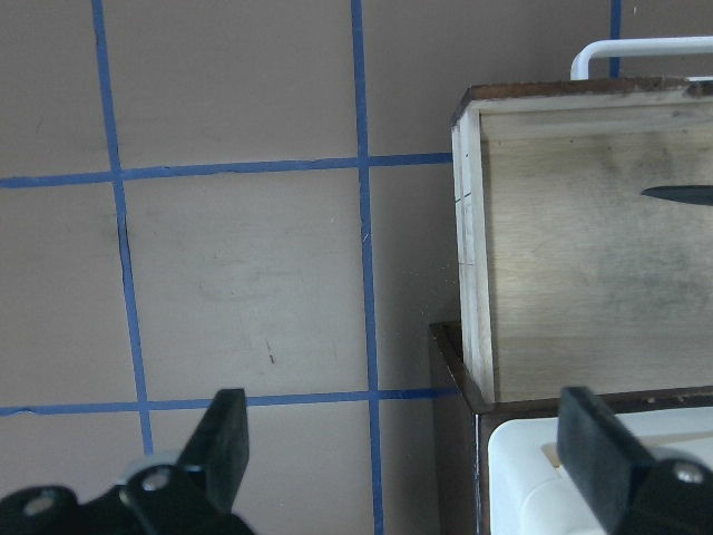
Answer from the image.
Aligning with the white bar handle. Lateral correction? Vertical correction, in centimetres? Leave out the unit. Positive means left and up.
[-18.7, 14.6]
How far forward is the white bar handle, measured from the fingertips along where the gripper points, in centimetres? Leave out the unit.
23.7
